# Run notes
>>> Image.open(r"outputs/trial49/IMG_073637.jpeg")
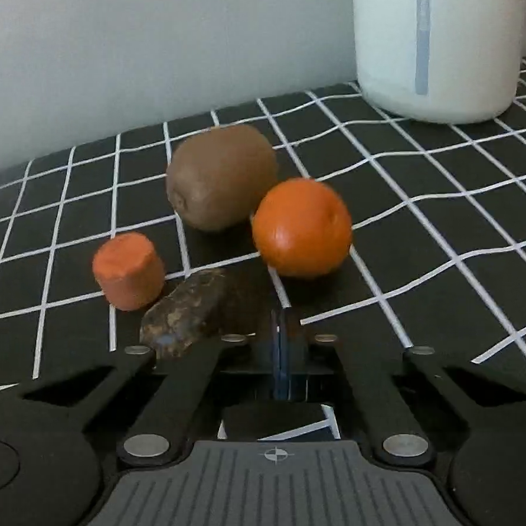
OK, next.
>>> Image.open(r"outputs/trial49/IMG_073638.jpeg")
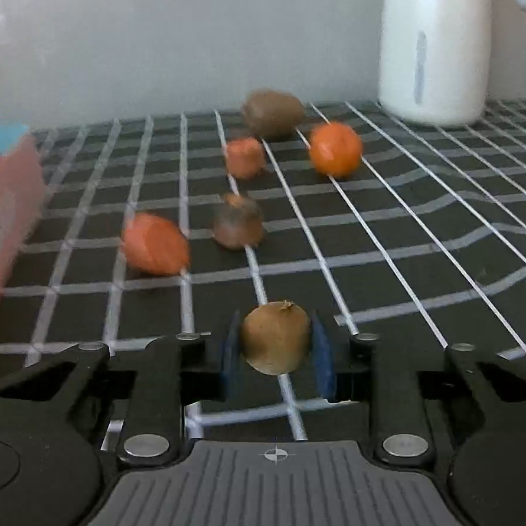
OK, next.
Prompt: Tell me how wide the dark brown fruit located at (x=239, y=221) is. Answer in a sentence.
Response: To fit around the dark brown fruit located at (x=239, y=221), the fingers should spread 3 cm.

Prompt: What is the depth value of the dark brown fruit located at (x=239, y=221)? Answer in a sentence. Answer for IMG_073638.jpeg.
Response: The dark brown fruit located at (x=239, y=221) has a depth from the camera of 26 cm.

